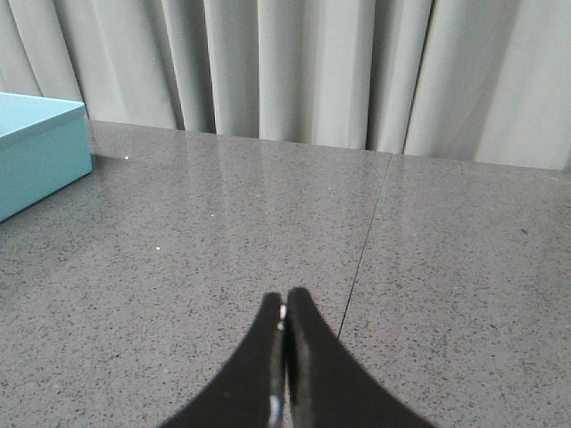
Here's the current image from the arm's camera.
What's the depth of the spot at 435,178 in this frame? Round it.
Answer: Maybe 62 centimeters.
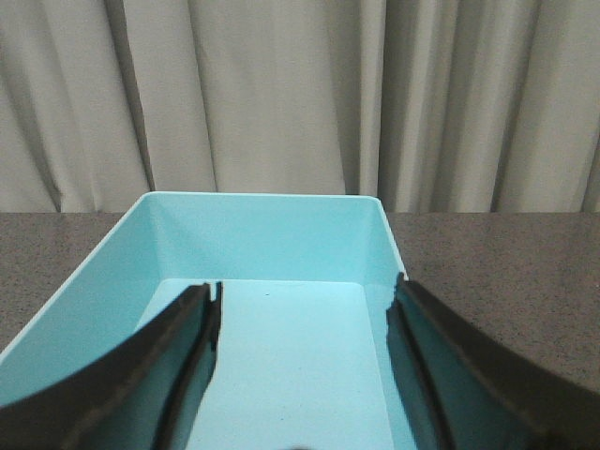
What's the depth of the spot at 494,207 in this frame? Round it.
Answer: Maybe 72 centimeters.
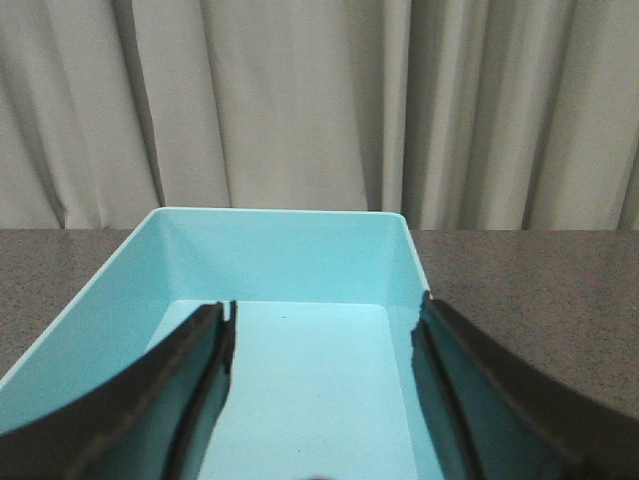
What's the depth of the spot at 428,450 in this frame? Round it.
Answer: Maybe 31 centimeters.
